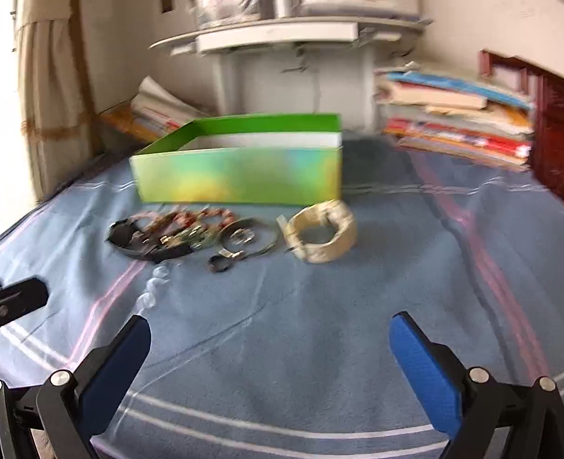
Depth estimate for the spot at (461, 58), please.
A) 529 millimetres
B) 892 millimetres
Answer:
A) 529 millimetres
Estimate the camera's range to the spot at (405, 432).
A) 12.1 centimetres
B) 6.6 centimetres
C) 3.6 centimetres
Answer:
A) 12.1 centimetres
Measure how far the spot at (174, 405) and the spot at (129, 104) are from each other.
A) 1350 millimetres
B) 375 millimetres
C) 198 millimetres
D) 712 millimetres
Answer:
D) 712 millimetres
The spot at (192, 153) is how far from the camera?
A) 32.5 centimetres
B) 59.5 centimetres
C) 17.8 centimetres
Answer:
A) 32.5 centimetres
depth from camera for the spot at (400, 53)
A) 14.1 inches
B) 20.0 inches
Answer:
B) 20.0 inches
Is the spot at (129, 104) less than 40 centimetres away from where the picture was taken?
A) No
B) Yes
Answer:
A) No
